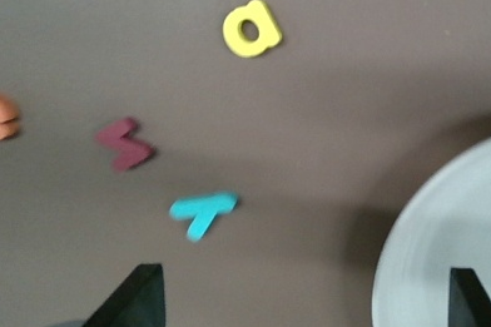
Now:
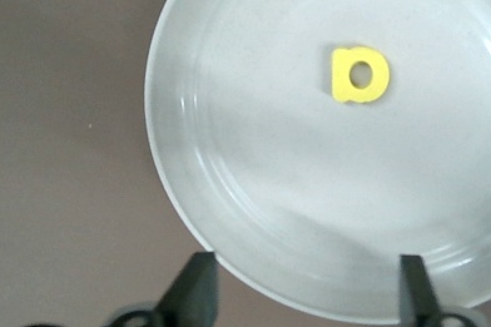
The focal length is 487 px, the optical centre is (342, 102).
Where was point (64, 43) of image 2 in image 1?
[279, 306]
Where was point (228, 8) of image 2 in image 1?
[417, 250]
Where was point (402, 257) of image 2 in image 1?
on the gripper
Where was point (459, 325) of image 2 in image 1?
on the gripper
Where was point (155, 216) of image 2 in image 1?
out of view
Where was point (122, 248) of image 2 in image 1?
out of view
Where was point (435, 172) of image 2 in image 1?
out of view
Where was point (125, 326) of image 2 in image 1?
on the gripper
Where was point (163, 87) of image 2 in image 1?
out of view
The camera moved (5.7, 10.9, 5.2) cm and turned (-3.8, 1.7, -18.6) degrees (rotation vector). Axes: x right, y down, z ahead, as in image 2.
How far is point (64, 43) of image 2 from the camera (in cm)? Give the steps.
Match in image 1: (279, 306)
Lens distortion: small
Corrected for the turn = (279, 306) rotated by (3.8, -1.7, 18.6) degrees = (210, 238)
Disparity in y = 238 - 43 = 195 px
Pixels from centre = 238 - 102 = 136 px
Depth = (focal length * move down - pixels from centre * move ahead) / disparity = (487 * 10.9 - 136 * 5.2) / 195 = (5308.3 - 707.2) / 195 = 4601.1 / 195 = 23.6 cm
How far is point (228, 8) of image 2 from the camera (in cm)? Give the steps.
Match in image 1: (417, 250)
Lens distortion: small
Corrected for the turn = (417, 250) rotated by (3.8, -1.7, 18.6) degrees = (356, 229)
Disparity in y = 229 - 8 = 221 px
Pixels from centre = 229 - 102 = 127 px
Depth = (focal length * move down - pixels from centre * move ahead) / disparity = (487 * 10.9 - 127 * 5.2) / 221 = (5308.3 - 660.4) / 221 = 4647.9 / 221 = 21.0 cm
